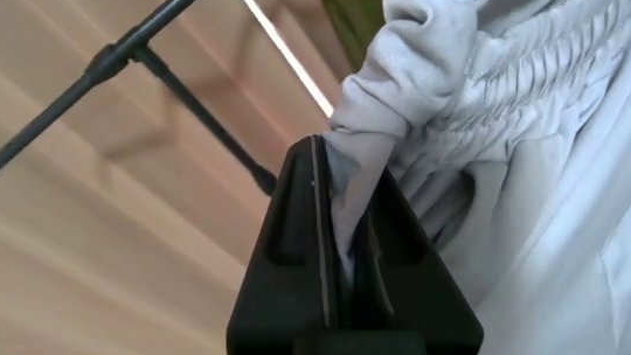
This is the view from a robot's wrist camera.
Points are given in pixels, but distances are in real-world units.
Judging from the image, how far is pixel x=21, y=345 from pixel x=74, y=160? 51.4 cm.
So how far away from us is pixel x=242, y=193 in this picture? 92.6 cm.
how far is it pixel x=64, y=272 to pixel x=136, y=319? 21.9 cm.
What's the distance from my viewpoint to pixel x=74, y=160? 71.7 cm.
